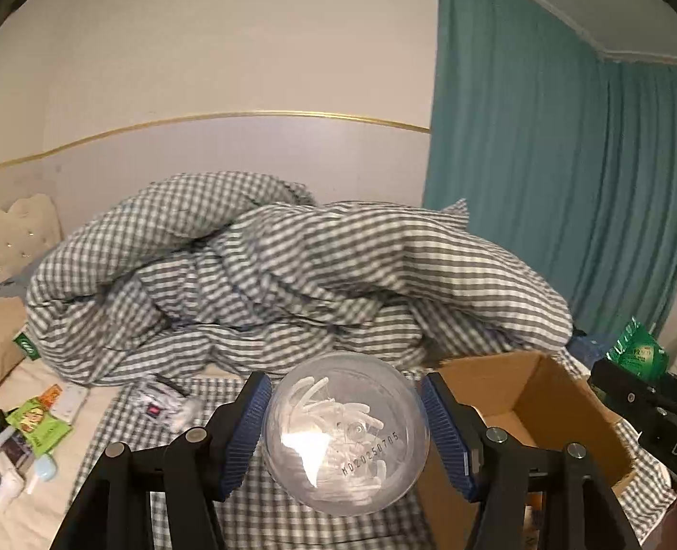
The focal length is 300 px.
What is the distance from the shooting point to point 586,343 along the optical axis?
1.35 meters

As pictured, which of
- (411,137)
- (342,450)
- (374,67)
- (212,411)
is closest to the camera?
(342,450)

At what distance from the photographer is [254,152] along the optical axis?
119.7 centimetres

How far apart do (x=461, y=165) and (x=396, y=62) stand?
0.65 meters

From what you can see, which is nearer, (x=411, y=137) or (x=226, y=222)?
(x=226, y=222)

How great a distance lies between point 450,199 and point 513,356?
1255 mm

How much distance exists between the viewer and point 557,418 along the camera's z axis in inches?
13.78

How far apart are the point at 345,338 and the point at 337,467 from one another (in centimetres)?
49.2

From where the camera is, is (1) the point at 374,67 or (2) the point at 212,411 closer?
(2) the point at 212,411

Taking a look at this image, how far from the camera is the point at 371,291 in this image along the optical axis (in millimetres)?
538

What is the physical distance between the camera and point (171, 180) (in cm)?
48.7

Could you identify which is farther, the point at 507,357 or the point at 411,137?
the point at 411,137

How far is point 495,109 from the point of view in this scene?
4.278ft

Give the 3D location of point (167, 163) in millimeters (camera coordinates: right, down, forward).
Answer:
(-780, -527, 1126)

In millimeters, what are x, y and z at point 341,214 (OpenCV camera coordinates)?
(5, -104, 500)

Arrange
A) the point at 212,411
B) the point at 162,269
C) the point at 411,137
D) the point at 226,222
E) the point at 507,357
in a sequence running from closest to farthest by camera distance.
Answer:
the point at 507,357 → the point at 212,411 → the point at 162,269 → the point at 226,222 → the point at 411,137

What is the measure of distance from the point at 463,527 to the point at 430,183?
1475 mm

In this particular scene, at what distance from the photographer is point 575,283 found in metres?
1.91

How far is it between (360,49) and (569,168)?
1.60m

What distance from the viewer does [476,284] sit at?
43.7 cm

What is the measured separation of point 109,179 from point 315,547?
1595mm

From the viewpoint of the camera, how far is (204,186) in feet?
1.66

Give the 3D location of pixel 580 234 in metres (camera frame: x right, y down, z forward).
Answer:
(1.888, -0.368, 1.733)
